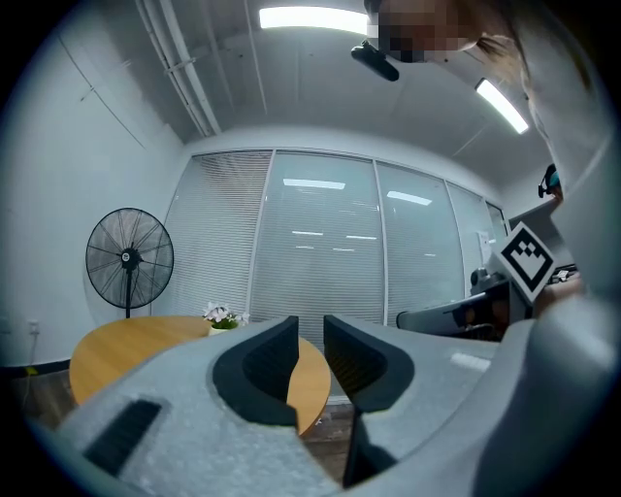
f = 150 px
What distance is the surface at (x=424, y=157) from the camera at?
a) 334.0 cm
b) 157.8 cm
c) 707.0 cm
b
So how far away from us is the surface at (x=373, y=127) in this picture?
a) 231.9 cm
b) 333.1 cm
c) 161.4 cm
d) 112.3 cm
c
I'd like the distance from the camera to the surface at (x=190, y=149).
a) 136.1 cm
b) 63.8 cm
a
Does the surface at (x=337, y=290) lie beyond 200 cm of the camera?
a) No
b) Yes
a
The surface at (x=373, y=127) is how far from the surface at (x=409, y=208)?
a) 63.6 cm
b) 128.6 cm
b
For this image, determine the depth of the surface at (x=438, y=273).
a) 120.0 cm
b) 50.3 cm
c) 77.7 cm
a
